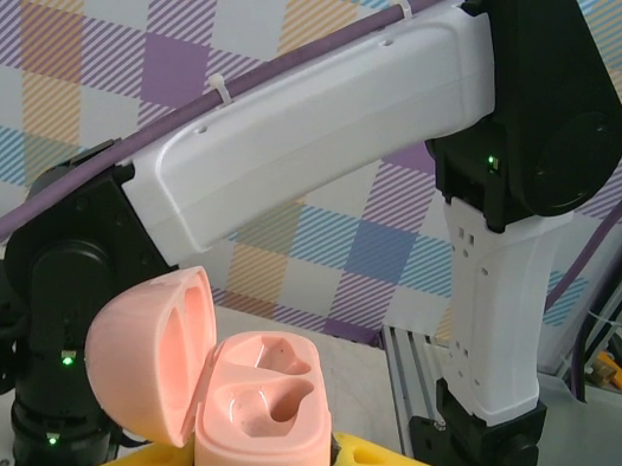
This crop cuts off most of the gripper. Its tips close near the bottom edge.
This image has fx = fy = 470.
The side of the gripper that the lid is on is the left.
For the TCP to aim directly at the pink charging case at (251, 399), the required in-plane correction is 0.2 cm left and 2.1 cm up.
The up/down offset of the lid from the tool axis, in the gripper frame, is 3.8 cm up.
